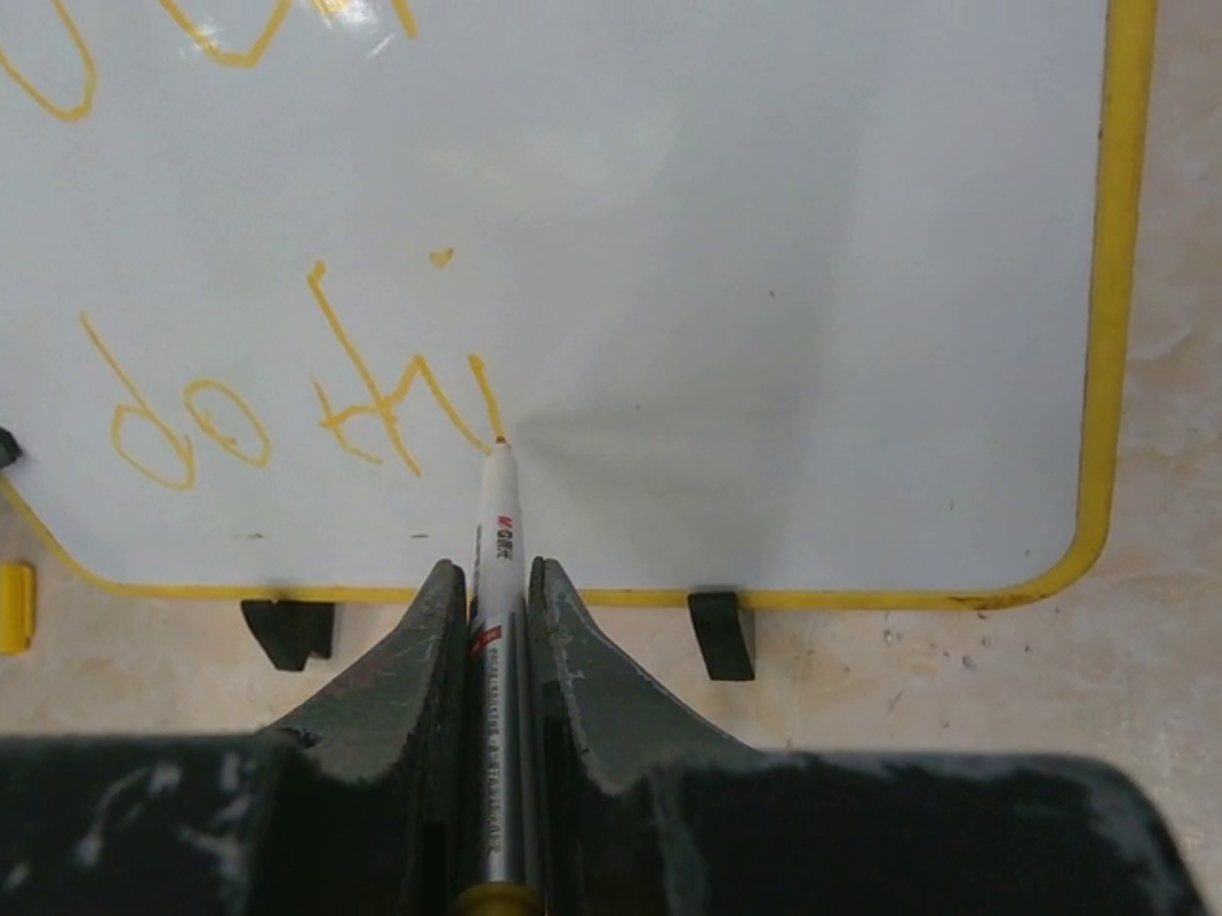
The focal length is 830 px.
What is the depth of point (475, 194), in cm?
17.6
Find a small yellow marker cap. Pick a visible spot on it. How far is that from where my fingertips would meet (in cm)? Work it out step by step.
Where the fingertips would meet: pixel (506, 577), depth ≈ 14.9 cm
Small yellow marker cap: pixel (18, 620), depth ≈ 36.9 cm
Forward = object depth - fingertip depth = 36.9 - 14.9 = 22.0 cm
Right of the fingertips ≈ -22.6 cm
Down from the fingertips ≈ 5.1 cm
Total distance = √(forward² + right² + down²) = √(22.0² + (-22.6)² + 5.1²) = 31.9 cm
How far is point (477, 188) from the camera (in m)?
0.175
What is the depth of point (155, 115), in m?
0.189
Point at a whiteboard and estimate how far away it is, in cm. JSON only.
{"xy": [276, 245], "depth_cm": 20.1}
